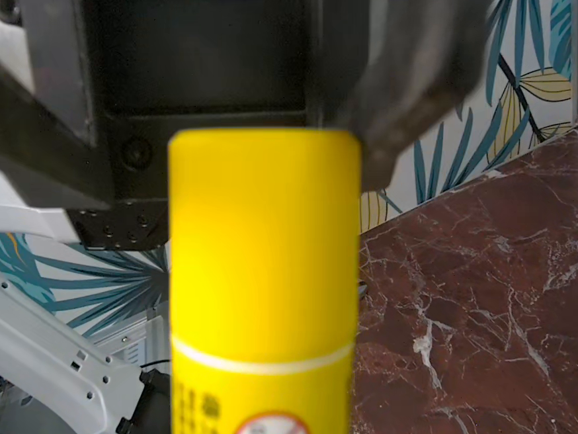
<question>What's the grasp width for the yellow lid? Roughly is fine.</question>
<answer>2 centimetres</answer>
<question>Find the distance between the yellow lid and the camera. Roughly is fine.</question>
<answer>5 centimetres</answer>
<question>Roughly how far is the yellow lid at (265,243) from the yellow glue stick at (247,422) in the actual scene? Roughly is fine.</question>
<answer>2 centimetres</answer>
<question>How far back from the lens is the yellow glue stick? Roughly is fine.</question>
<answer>5 centimetres</answer>
